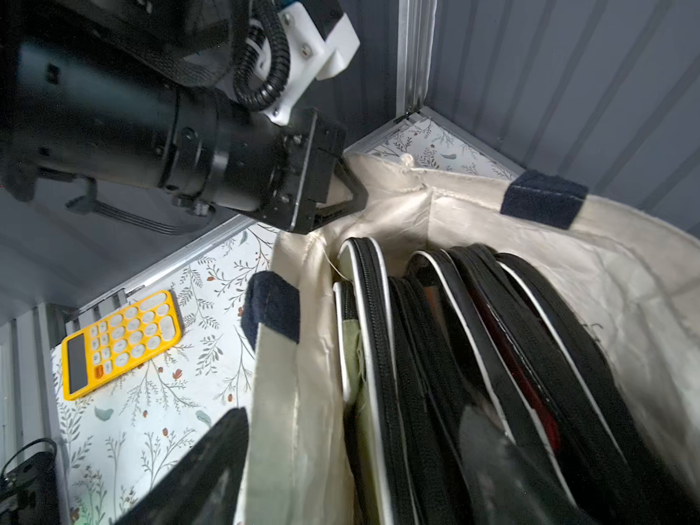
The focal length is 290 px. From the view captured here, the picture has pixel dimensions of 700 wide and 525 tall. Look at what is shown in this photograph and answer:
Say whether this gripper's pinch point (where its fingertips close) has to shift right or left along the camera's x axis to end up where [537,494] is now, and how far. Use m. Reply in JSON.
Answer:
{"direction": "right", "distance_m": 0.039}

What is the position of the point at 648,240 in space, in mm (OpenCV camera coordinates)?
(142, -10, 136)

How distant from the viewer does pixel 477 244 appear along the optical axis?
0.228m

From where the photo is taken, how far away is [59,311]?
1.476 feet

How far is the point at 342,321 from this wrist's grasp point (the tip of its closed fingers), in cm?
8.8

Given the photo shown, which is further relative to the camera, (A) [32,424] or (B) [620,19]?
(A) [32,424]

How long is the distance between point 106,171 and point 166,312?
342 millimetres

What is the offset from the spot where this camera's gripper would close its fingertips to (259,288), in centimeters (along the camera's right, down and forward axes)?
(-5.6, -3.5, 7.6)

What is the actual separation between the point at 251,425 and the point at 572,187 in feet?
0.631

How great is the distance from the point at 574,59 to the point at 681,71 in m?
0.108

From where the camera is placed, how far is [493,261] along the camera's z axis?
0.693ft

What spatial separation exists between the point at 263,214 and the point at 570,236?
18.5 centimetres

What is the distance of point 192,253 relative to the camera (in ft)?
1.551

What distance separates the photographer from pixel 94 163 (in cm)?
11.7

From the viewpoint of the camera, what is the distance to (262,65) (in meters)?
0.159

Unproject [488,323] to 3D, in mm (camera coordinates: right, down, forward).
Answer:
(96, 39, 202)

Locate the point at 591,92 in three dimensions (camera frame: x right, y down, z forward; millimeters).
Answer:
(311, -203, 366)

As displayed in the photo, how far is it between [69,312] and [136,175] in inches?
18.86

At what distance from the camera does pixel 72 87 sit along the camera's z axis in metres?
0.104

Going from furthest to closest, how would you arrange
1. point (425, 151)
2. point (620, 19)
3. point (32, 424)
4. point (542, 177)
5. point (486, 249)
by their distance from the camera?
1. point (425, 151)
2. point (32, 424)
3. point (620, 19)
4. point (486, 249)
5. point (542, 177)

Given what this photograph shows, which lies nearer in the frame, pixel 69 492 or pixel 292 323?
pixel 292 323

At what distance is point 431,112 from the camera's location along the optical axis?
1.962 feet

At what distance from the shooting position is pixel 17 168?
10.8 cm

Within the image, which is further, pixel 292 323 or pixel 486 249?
pixel 486 249

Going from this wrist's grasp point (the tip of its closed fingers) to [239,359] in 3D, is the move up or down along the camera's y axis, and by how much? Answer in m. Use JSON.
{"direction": "down", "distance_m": 0.065}

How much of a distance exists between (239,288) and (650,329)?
16.56 inches

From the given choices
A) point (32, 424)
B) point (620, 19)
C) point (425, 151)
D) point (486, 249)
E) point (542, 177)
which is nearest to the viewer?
point (542, 177)
